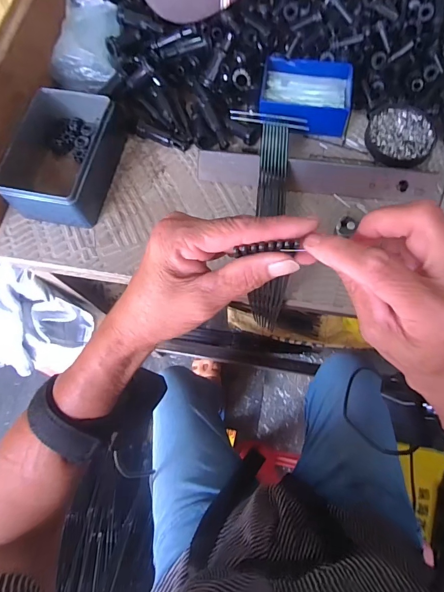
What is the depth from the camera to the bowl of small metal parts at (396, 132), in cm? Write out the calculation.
Opposite edges: (364, 137), (437, 137)
Real size across the line of sight ≈ 9.4 cm
Size in the image = 437 − 364 = 73 px
Focal length ≈ 390 px
Depth = focal length × real size ÷ size in the image = 390 × 9.4 ÷ 73 = 50.2 cm
